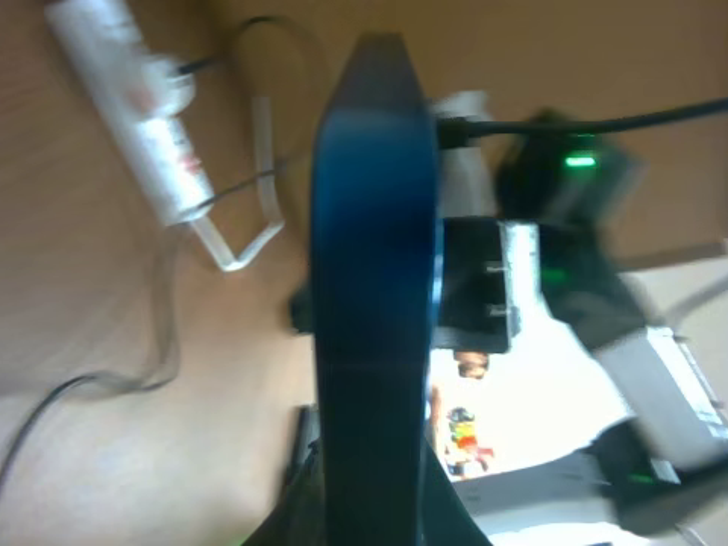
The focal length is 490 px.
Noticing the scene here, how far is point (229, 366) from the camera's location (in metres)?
0.553

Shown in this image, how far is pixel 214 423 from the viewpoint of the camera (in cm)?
49.7

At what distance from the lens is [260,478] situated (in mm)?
558

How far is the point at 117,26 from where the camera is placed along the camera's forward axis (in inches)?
17.52

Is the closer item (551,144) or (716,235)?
(551,144)

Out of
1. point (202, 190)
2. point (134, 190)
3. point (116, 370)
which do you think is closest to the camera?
point (116, 370)

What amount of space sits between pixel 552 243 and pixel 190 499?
370 mm

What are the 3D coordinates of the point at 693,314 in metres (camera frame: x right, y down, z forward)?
(1.826, 0.231, 2.624)

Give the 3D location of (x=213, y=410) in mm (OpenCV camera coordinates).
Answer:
(-151, 138, 500)

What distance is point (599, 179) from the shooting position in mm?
293

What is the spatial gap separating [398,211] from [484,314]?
193 mm

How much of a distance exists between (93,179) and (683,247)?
3.137 ft

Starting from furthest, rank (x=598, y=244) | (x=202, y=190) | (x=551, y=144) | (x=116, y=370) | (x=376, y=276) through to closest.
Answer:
(x=202, y=190)
(x=116, y=370)
(x=598, y=244)
(x=551, y=144)
(x=376, y=276)

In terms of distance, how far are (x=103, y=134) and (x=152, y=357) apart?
0.199m

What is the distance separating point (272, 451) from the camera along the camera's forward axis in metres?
0.603

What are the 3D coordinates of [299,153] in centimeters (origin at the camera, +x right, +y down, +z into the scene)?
(-11.4, -21.2, 88.4)

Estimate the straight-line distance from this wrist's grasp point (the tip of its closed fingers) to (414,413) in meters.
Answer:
0.044

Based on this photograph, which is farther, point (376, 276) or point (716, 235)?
point (716, 235)

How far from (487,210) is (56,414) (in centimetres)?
30.3

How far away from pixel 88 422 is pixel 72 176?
0.186 meters

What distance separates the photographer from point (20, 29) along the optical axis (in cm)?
37.1

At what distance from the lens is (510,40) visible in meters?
0.739

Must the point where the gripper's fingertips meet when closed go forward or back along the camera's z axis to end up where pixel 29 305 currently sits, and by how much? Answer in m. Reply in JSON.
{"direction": "forward", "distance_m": 0.229}

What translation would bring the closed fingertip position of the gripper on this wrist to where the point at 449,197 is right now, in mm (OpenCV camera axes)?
(44, -75, 172)

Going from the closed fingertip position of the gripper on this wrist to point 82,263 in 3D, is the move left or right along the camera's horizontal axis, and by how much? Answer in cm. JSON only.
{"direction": "left", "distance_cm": 21.5}

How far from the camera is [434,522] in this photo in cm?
6.0

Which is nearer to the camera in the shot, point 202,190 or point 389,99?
point 389,99
